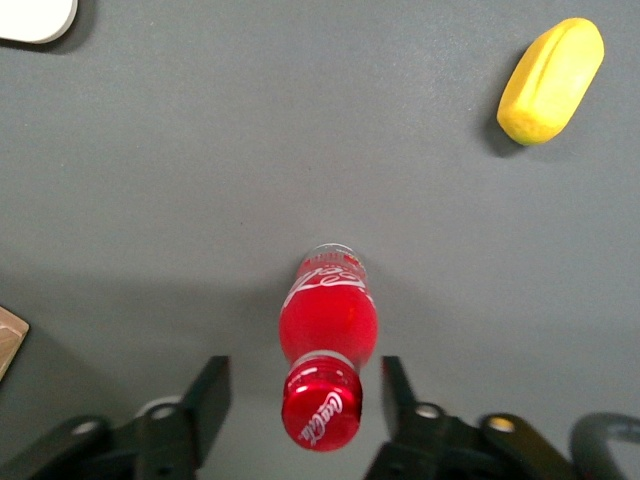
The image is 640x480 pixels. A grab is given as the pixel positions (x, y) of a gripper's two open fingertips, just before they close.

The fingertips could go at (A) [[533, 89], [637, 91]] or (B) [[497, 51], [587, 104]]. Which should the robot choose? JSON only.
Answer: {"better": "B", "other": "finger_hits_object"}

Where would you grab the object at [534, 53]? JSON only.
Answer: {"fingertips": [[489, 77], [586, 101]]}

